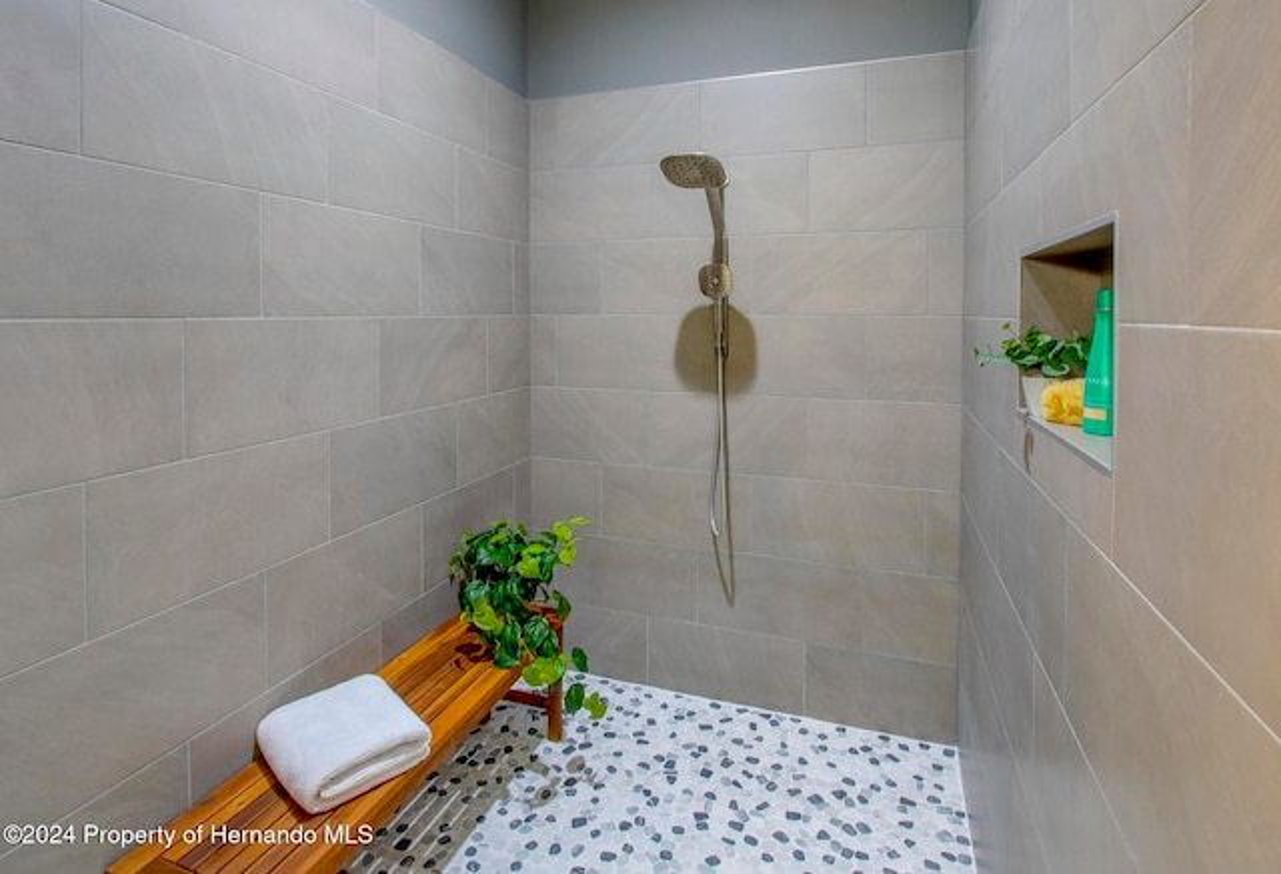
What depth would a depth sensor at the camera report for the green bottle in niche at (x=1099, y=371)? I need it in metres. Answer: about 1.12 m
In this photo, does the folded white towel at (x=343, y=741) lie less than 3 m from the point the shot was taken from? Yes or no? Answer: yes
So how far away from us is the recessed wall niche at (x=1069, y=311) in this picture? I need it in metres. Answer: about 1.40 m
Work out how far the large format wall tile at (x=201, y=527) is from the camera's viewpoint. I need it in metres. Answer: about 1.48 m
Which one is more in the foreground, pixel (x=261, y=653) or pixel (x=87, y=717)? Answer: pixel (x=87, y=717)
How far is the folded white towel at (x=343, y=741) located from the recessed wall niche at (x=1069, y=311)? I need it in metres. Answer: about 1.49 m
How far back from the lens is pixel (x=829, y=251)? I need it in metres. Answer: about 2.26 m
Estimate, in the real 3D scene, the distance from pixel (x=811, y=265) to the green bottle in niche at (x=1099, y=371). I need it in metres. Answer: about 1.23 m
